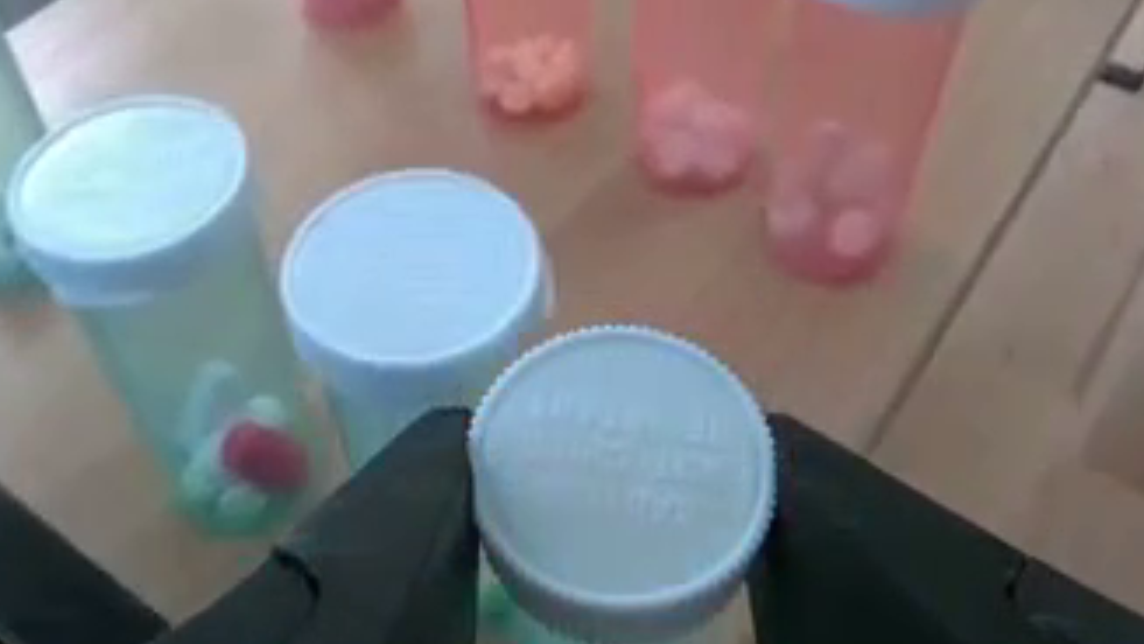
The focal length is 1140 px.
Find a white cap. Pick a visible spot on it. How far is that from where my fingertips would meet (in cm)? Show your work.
Where the fingertips would meet: pixel (630, 470), depth ≈ 11.0 cm
White cap: pixel (624, 442), depth ≈ 9.6 cm
Forward = object depth − fingertip depth = 9.6 − 11.0 = -1.4 cm
Right of the fingertips ≈ -0.2 cm
Down from the fingertips ≈ -0.5 cm
Distance = √(forward² + right² + down²) = √((-1.4)² + (-0.2)² + (-0.5)²) = 1.5 cm
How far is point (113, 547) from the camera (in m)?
0.16
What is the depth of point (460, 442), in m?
0.10
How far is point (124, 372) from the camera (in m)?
0.13
